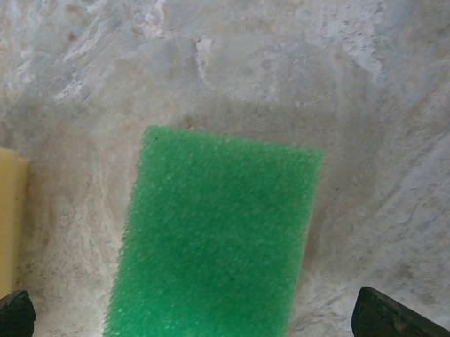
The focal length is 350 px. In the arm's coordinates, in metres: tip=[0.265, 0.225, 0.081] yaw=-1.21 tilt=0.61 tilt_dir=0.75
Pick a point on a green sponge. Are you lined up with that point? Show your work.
Green sponge: pixel (219, 211)
Spot straight below the gripper: (214, 287)
Error right in the picture ≈ 0.001 m
Error up in the picture ≈ 0.026 m
Picture right, in the arm's axes = (cos(yaw), sin(yaw)) = (cos(-1.21), sin(-1.21)) = (0.353, -0.936)
Picture up, in the arm's axes = (-sin(yaw), cos(yaw)) = (0.936, 0.353)
Move = error right × picture right + error up × picture up = 0.001 × (0.353, -0.936) + 0.026 × (0.936, 0.353) = (0.025, 0.008) m
Target = tip + move = (0.265, 0.225) + (0.025, 0.008) = (0.290, 0.233) m
Length of the move = √(0.025² + 0.008²) = 0.026 m
Lined up (within 0.02 m)? 0.026 ≥ 0.02, so no
